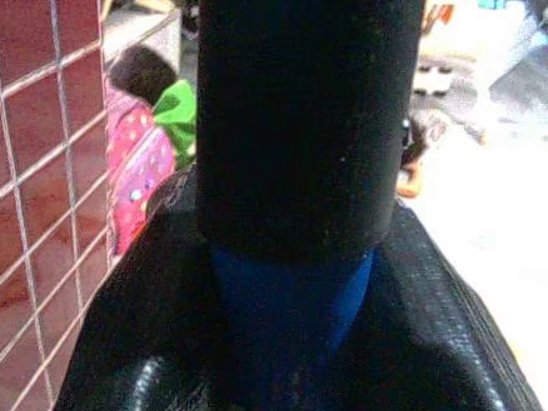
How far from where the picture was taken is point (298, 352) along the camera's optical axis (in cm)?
6.4

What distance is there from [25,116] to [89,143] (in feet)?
0.258

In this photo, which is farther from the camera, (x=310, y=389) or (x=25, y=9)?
(x=25, y=9)

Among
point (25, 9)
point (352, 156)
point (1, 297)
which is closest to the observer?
point (352, 156)

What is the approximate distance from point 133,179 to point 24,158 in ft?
1.228

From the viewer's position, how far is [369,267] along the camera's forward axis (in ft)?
0.208

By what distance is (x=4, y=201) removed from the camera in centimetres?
24.9

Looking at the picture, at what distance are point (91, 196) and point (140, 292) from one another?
12.33 inches

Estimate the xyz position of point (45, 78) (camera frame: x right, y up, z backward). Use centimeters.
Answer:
(-12.1, 6.7, -25.9)

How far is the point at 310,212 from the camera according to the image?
55 mm

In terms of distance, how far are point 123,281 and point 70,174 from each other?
0.898 ft

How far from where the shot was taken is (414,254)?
0.067 m

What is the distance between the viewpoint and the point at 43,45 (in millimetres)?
249

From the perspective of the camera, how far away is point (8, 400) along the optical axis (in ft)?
1.003

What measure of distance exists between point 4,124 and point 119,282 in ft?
0.683

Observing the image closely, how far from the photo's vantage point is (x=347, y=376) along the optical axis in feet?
0.230

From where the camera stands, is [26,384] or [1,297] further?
[26,384]

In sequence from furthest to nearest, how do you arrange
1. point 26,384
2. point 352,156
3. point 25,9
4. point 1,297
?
1. point 26,384
2. point 1,297
3. point 25,9
4. point 352,156

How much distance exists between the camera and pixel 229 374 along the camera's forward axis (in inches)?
2.70

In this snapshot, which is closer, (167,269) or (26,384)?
(167,269)

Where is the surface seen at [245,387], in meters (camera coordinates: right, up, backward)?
(-0.004, -0.024, -0.069)

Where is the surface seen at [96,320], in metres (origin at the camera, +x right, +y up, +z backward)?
(-0.021, -0.014, -0.061)
